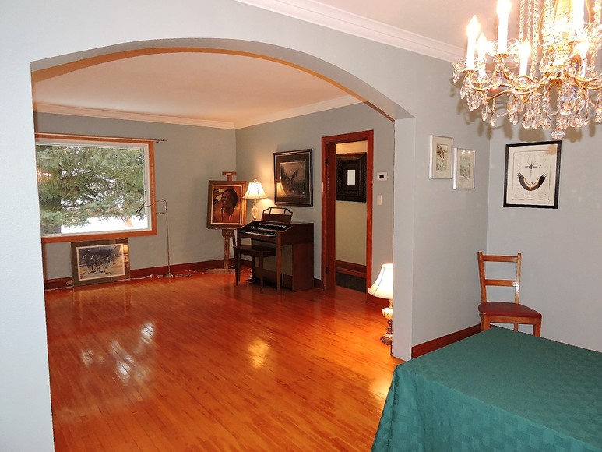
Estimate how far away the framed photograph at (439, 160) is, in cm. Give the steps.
Edge pixels: (441, 136), (440, 179)
Real size ≈ 35.4 cm
Apparent size = √((441 − 440)² + (179 − 136)²) = 43 px
Focal length ≈ 420 px
Distance = focal length × real size / apparent size = 420 × 35.4 / 43 = 345.8 cm
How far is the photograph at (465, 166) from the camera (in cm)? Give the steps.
Edge pixels: (464, 149), (463, 189)
Real size ≈ 35.1 cm
Apparent size = √((464 − 463)² + (189 − 149)²) = 40 px
Distance = focal length × real size / apparent size = 420 × 35.1 / 40 = 368.6 cm
